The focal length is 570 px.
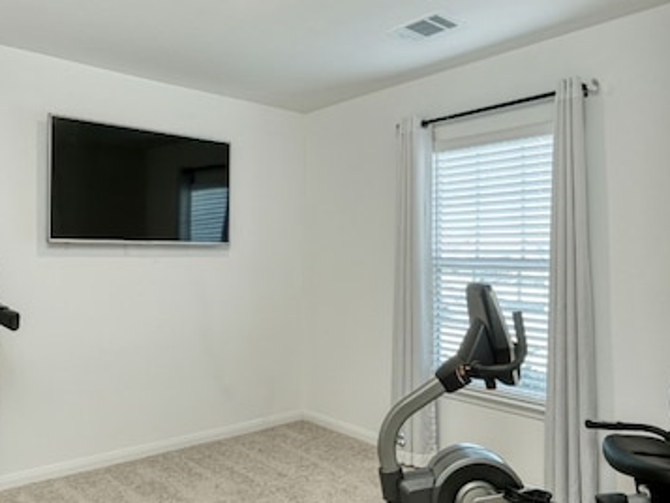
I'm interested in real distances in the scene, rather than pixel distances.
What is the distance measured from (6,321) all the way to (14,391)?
0.99 meters

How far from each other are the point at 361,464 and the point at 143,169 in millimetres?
2276

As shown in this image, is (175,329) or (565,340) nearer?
(565,340)

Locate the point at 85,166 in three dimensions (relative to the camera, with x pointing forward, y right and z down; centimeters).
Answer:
(311, -146, -50)

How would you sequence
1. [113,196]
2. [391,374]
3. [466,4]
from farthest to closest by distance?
[391,374], [113,196], [466,4]

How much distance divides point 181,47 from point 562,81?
1.96 m

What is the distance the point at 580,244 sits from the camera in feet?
9.70

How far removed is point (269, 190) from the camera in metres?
4.27

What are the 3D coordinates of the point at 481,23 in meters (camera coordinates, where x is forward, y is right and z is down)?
(2.92, 0.69, -1.11)

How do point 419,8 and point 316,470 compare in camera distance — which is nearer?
point 419,8

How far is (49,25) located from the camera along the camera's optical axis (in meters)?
2.60

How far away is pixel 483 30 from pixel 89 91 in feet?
7.22

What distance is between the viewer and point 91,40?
2.81 m

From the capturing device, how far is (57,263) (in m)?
3.07

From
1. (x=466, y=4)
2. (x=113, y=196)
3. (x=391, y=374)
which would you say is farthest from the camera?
(x=391, y=374)

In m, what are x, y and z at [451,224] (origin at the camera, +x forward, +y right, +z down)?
(3.64, 0.68, -0.17)

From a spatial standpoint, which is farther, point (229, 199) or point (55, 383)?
point (229, 199)

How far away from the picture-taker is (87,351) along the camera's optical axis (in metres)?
3.20

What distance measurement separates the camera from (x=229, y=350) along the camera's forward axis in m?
3.99

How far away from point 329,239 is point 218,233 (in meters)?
0.87

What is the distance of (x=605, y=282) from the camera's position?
298 centimetres

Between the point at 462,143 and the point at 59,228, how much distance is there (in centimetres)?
242

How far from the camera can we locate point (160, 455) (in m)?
3.52
